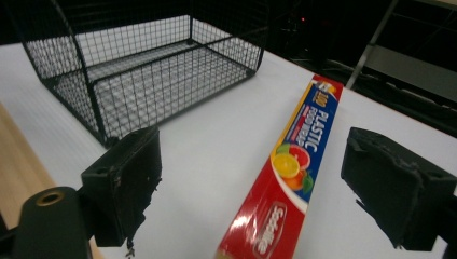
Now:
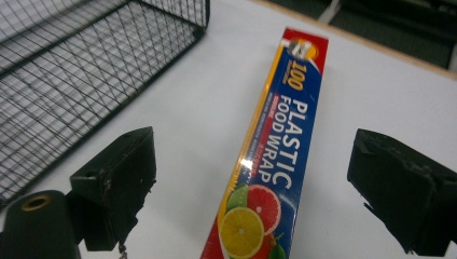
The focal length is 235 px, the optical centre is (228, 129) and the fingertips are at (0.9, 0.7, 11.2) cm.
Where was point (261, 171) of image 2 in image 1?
[297, 139]
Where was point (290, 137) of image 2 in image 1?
[316, 127]
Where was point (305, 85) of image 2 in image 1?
[327, 105]
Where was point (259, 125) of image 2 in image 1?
[296, 118]
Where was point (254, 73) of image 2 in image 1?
[288, 102]
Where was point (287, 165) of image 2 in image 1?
[314, 140]
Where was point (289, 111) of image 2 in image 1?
[316, 115]
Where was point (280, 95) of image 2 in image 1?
[311, 106]
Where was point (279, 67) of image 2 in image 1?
[310, 92]
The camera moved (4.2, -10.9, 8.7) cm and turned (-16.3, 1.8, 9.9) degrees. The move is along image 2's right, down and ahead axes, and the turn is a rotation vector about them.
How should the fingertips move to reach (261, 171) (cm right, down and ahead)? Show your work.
Same point in image 1: (297, 139)
Lens distortion: small
Corrected for the turn = (297, 139) rotated by (16.3, -1.8, -9.9) degrees = (286, 60)
Disparity in y = 60 - 171 = -111 px
Pixels from centre = 60 - 129 = -69 px
Depth = (focal length * move down - pixels from centre * move ahead) / disparity = (235 * (-10.9) - (-69) * 8.7) / (-111) = (-2561.5 - (-600.3)) / (-111) = -1961.2 / (-111) = 17.7 cm
Right of the camera = (x - centre x) * depth / focal length = (261 - 228) * 17.7 / 235 = 2.5 cm
Down from the camera = (y - centre y) * depth / focal length = (171 - 129) * 17.7 / 235 = 3.2 cm
Offset = (right, down, depth) - fingertips = (2.5, 3.2, 17.7) - (0.9, 0.7, 11.2) = (1.6, 2.5, 6.5) cm
Would closing now pinch that exact spot? no
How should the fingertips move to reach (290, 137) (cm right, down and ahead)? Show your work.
Same point in image 1: (316, 127)
Lens distortion: small
Corrected for the turn = (316, 127) rotated by (16.3, -1.8, -9.9) degrees = (304, 43)
Disparity in y = 43 - 137 = -94 px
Pixels from centre = 43 - 129 = -86 px
Depth = (focal length * move down - pixels from centre * move ahead) / disparity = (235 * (-10.9) - (-86) * 8.7) / (-94) = (-2561.5 - (-748.2)) / (-94) = -1813.3 / (-94) = 19.3 cm
Right of the camera = (x - centre x) * depth / focal length = (290 - 228) * 19.3 / 235 = 5.1 cm
Down from the camera = (y - centre y) * depth / focal length = (137 - 129) * 19.3 / 235 = 0.7 cm
Offset = (right, down, depth) - fingertips = (5.1, 0.7, 19.3) - (0.9, 0.7, 11.2) = (4.2, 0.0, 8.1) cm
Would closing now pinch that exact spot? no
